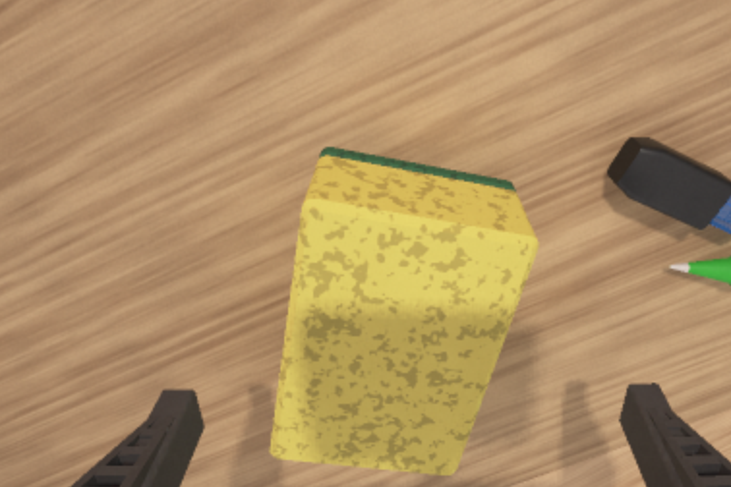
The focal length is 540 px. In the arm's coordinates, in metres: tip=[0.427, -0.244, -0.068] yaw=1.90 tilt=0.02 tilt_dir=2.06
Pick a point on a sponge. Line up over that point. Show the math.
Sponge: pixel (397, 312)
Spot straight below the gripper: (413, 361)
Offset right in the image: about -0.004 m
Offset up in the image: about 0.017 m
Image right, in the arm's axes = (cos(yaw), sin(yaw)) = (cos(1.90), sin(1.90)) = (-0.323, 0.946)
Image up, in the arm's axes = (-sin(yaw), cos(yaw)) = (-0.946, -0.323)
Move = offset right * image right + offset up * image up = -0.004 * (-0.323, 0.946) + 0.017 * (-0.946, -0.323) = (-0.015, -0.009) m
Target = tip + move = (0.427, -0.244) + (-0.015, -0.009) = (0.412, -0.253) m
Distance to move = sqrt((-0.015)^2 + (-0.009)^2) = 0.017 m
Lined up before moving (within 0.02 m)? 0.017 < 0.02, so yes
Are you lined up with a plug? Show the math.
Plug: pixel (681, 188)
Spot straight below the gripper: (413, 361)
Offset right in the image: about 0.078 m
Offset up in the image: about 0.041 m
Image right, in the arm's axes = (cos(yaw), sin(yaw)) = (cos(1.90), sin(1.90)) = (-0.323, 0.946)
Image up, in the arm's axes = (-sin(yaw), cos(yaw)) = (-0.946, -0.323)
Move = offset right * image right + offset up * image up = 0.078 * (-0.323, 0.946) + 0.041 * (-0.946, -0.323) = (-0.064, 0.061) m
Target = tip + move = (0.427, -0.244) + (-0.064, 0.061) = (0.363, -0.183) m
Distance to move = sqrt((-0.064)^2 + 0.061^2) = 0.088 m
Lined up (within 0.02 m)? 0.088 >= 0.02, so no
